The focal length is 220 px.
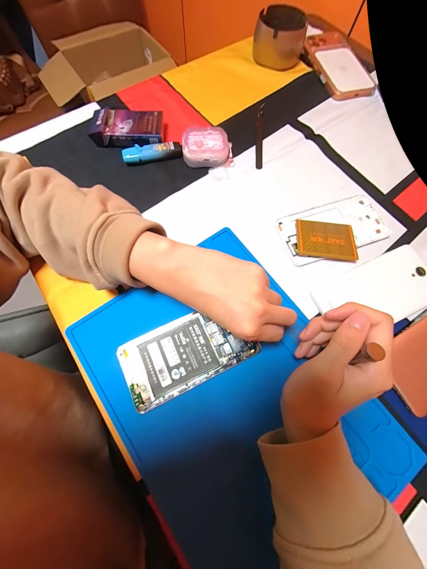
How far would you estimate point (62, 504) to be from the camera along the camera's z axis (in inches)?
8.05

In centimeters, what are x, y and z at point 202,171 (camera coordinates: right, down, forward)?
(-1.5, -16.5, 31.7)

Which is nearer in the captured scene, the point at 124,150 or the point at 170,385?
the point at 170,385

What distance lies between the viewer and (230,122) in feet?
1.160

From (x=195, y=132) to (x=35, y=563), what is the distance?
0.479 meters

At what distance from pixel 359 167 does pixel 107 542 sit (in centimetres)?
57.7

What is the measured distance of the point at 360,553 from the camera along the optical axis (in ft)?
0.480

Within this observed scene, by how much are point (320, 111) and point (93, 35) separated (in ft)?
2.927

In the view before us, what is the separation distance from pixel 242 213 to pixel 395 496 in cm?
33.3

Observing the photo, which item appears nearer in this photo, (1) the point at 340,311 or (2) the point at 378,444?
(1) the point at 340,311

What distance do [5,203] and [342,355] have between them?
12.53 inches

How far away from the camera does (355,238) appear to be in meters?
0.283

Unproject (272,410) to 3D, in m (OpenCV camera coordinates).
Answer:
(0.059, 0.125, 0.216)

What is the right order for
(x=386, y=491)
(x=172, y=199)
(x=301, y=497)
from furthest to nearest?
(x=172, y=199), (x=386, y=491), (x=301, y=497)

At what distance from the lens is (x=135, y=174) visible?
1.067 feet

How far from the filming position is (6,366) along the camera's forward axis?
0.207 metres

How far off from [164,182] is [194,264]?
189mm

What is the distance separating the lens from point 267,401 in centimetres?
22.3

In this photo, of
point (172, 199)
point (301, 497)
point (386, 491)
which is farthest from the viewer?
point (172, 199)

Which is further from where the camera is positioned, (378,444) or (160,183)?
(160,183)

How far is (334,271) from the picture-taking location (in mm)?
273

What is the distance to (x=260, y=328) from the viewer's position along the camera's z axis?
18.1 cm

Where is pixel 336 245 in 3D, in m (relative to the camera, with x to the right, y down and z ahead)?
(0.155, -0.049, 0.274)
